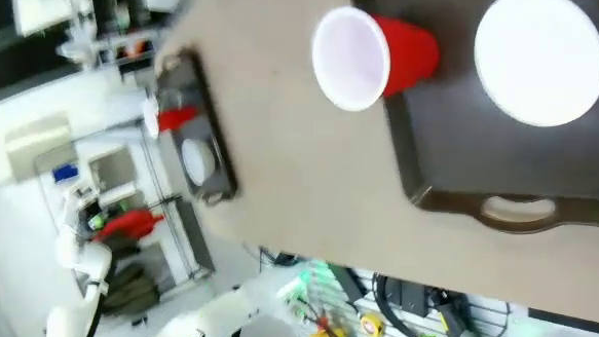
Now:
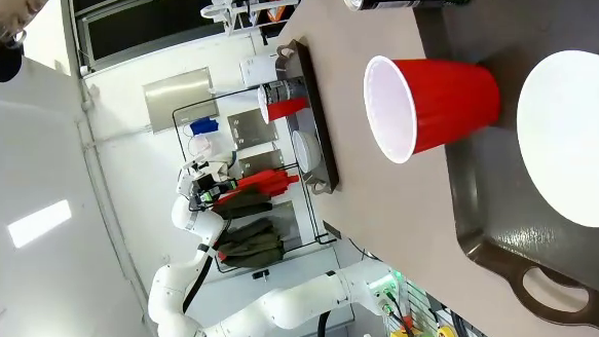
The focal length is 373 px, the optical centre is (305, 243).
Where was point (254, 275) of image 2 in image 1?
[133, 324]
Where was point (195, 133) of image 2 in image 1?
[57, 179]
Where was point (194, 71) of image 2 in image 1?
[53, 115]
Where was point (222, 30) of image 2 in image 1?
[80, 69]
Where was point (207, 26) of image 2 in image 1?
[61, 67]
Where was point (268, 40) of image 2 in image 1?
[126, 78]
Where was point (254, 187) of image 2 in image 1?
[121, 231]
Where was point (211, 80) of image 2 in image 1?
[70, 124]
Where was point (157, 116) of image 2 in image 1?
[19, 166]
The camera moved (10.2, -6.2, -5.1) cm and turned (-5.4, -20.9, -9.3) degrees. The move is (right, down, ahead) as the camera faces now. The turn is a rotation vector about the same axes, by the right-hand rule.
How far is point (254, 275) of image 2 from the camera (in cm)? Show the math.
Same point in image 1: (133, 324)
Lens distortion: too large to triangulate
Estimated depth ~ 441.6 cm
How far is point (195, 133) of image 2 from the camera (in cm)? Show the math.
Same point in image 1: (57, 179)
Lens distortion: too large to triangulate
Estimated depth ~ 357.4 cm
